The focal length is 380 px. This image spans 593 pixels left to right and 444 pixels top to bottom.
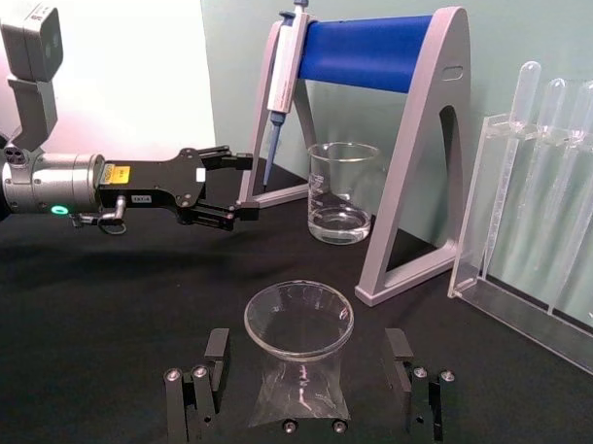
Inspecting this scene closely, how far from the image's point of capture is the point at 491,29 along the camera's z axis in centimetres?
38.0

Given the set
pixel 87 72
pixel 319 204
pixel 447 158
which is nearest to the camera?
pixel 447 158

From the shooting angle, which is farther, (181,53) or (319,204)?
(181,53)

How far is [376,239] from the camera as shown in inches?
15.10

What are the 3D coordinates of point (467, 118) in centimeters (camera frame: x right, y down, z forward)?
(16.5, -10.1, 37.2)

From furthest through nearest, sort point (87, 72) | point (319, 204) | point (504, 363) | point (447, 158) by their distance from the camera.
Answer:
point (87, 72) > point (319, 204) > point (447, 158) > point (504, 363)

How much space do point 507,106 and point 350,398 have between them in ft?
1.05

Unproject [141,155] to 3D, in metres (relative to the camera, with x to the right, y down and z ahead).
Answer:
(-0.427, -0.182, 1.042)

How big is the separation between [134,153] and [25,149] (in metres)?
0.76

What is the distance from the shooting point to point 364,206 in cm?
50.6

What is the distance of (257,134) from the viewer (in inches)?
22.07

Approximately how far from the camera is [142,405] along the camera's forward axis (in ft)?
0.93

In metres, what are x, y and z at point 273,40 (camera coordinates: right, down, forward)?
(-0.031, -0.242, 0.505)

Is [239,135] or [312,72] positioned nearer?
[312,72]

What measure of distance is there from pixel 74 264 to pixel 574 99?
533 mm

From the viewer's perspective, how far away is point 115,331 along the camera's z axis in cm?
35.6

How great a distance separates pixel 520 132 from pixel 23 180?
0.42m

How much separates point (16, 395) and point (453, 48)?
1.490ft

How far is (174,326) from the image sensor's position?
36.3cm

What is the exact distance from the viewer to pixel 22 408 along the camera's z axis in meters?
0.28

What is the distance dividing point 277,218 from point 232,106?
0.49m

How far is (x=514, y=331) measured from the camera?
359mm

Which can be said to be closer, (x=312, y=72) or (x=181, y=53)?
(x=312, y=72)
